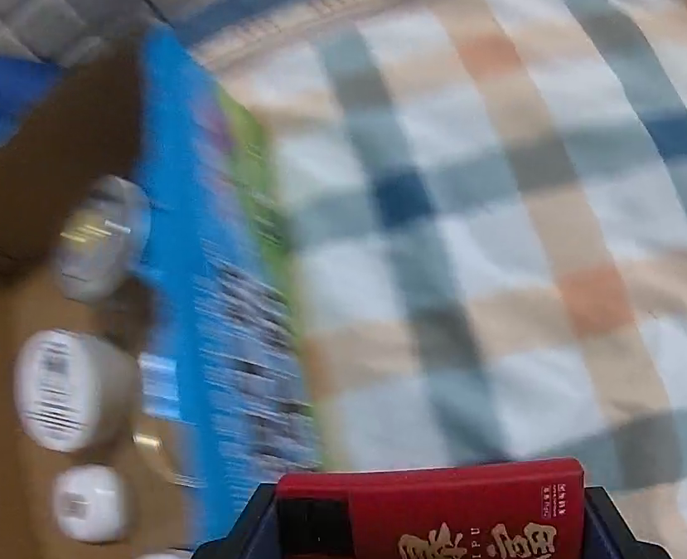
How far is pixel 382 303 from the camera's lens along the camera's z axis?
0.272 metres

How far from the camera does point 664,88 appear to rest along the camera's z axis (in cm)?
24.6

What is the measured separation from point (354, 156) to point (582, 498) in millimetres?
244

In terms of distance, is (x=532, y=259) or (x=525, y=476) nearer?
(x=525, y=476)

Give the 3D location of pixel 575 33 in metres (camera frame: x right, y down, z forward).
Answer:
(0.137, -0.162, 0.273)

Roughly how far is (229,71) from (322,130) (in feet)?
0.341

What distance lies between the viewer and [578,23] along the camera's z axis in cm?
27.3

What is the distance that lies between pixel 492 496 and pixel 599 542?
25mm

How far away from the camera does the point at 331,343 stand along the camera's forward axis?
276mm

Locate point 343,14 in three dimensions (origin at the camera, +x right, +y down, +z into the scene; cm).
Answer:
(-0.7, -19.0, 33.1)

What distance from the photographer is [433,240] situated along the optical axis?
0.890 ft

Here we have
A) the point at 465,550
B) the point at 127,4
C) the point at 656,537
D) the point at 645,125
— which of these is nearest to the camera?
the point at 465,550

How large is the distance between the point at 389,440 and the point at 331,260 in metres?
0.104

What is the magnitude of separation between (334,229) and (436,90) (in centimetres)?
10.5

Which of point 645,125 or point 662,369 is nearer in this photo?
point 662,369

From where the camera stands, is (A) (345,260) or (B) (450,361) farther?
(A) (345,260)

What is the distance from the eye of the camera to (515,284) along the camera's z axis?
0.251m

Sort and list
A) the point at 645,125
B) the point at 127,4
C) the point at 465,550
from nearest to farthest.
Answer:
the point at 465,550 < the point at 645,125 < the point at 127,4

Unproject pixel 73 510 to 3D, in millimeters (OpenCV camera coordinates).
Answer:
(-185, 139, 277)

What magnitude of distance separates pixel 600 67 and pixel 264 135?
0.213 m

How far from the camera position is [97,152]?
0.973ft

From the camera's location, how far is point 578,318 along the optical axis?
0.236 m

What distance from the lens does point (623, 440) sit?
8.33 inches
